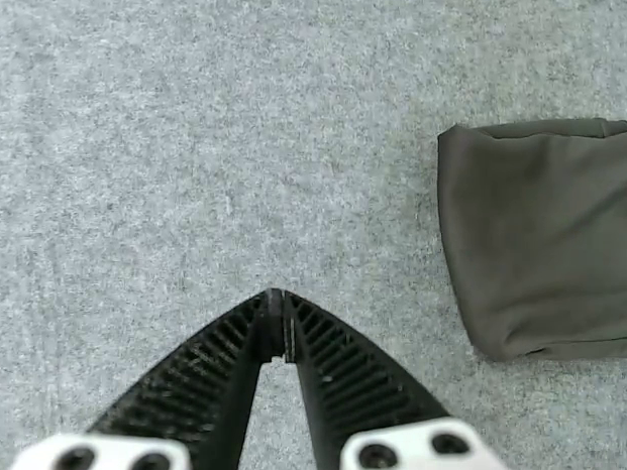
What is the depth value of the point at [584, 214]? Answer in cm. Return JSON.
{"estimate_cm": 31.9}
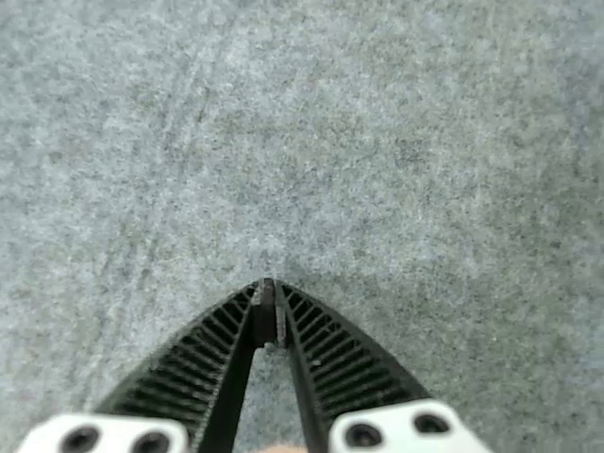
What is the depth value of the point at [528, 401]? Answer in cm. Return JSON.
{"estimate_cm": 10.6}
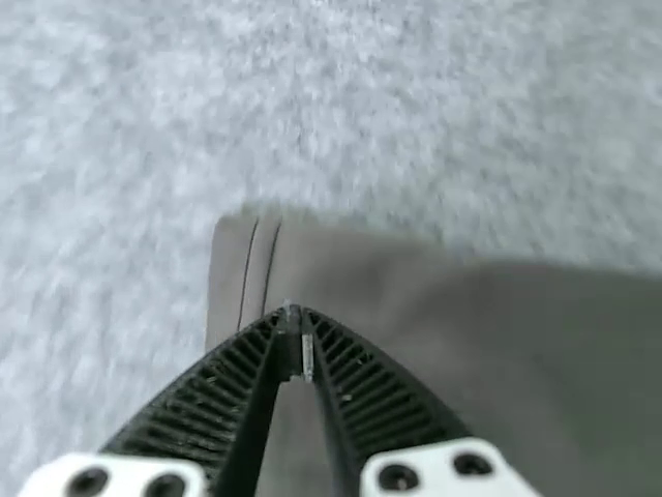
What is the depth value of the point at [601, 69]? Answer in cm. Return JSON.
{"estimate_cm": 14.1}
